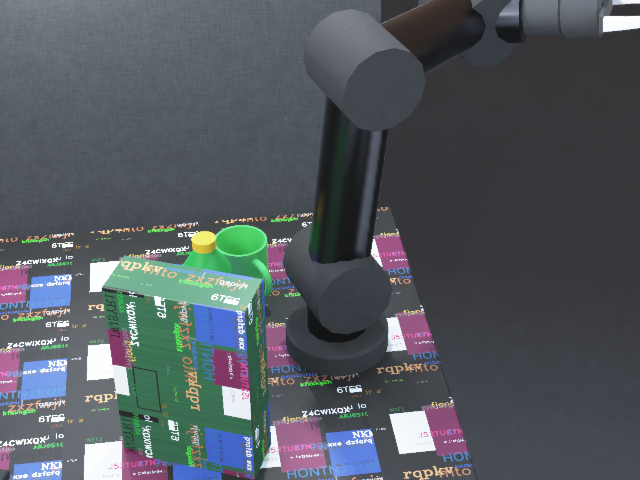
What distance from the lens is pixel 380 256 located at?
1.78 m

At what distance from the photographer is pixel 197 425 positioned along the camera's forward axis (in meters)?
1.40

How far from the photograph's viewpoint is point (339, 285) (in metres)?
1.49

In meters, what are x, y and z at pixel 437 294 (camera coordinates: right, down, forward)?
(0.271, 0.126, 2.879)

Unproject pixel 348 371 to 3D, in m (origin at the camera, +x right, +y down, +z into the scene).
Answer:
(0.036, 0.165, 1.565)

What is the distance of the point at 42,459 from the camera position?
1.46 metres

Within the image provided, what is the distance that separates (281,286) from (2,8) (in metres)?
0.57

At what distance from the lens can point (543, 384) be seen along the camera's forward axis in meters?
2.62

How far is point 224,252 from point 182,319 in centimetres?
34.8

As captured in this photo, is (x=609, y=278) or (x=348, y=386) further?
(x=609, y=278)

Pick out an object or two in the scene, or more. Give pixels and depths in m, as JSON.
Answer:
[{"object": "box", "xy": [190, 364], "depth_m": 1.353}]

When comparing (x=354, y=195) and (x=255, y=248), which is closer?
(x=354, y=195)

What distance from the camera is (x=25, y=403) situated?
153.8 cm

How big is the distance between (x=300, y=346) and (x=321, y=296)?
0.10 m

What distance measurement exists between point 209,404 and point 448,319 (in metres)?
1.48

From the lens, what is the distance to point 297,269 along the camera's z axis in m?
1.54

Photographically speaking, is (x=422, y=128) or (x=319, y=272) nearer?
(x=319, y=272)

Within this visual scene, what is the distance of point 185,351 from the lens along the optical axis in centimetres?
134.3
